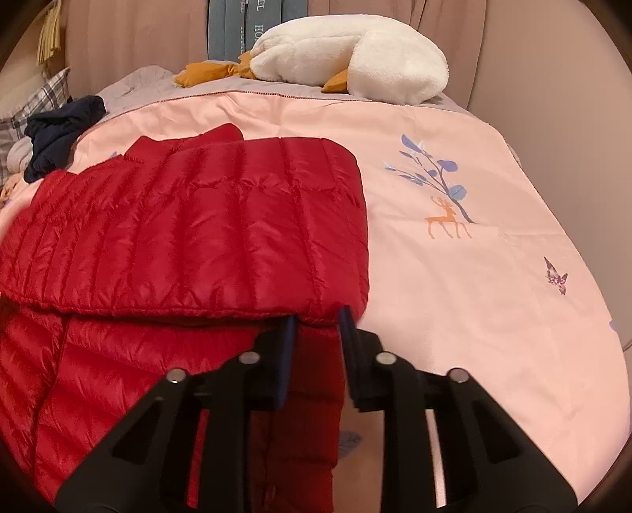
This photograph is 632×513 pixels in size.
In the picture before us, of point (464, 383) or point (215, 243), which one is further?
point (215, 243)

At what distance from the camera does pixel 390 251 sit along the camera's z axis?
19.8cm

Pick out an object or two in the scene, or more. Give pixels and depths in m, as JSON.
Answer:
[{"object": "white plush goose", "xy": [348, 55], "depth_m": 0.378}]

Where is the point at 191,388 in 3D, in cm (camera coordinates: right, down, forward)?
(-4.2, 4.6, 6.4)

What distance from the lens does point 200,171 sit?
0.149 metres

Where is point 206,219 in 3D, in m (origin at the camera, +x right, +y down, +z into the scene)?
(-0.061, -0.017, 0.124)

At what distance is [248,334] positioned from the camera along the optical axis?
0.118 m

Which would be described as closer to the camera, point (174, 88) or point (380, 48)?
point (380, 48)

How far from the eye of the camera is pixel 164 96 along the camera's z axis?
0.456m

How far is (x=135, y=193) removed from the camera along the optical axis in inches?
5.35

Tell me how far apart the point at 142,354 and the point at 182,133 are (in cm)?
40.2

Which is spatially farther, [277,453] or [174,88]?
[174,88]

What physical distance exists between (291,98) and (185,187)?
1.053 ft

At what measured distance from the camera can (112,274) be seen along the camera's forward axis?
0.331 ft

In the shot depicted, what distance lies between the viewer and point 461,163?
35.6 cm

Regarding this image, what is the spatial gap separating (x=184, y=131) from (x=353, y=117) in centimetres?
30.5

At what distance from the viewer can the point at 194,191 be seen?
0.136 metres

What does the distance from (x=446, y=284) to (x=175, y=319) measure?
0.193 metres
